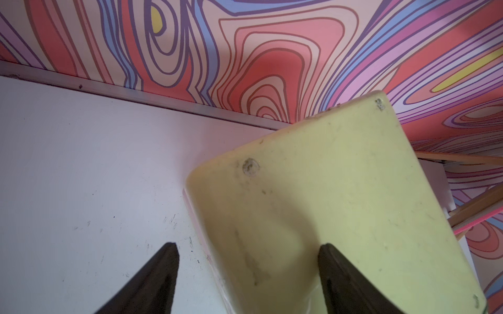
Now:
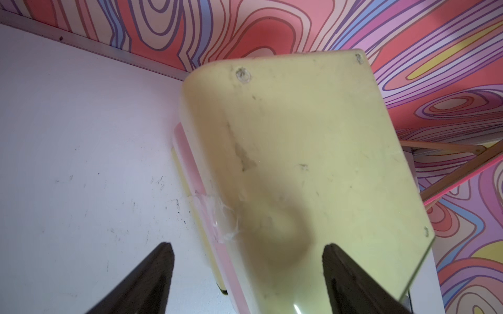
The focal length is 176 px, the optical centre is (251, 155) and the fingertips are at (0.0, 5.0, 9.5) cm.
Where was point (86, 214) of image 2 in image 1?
[103, 260]
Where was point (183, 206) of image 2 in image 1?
[196, 244]
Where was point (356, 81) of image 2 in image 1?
[379, 133]
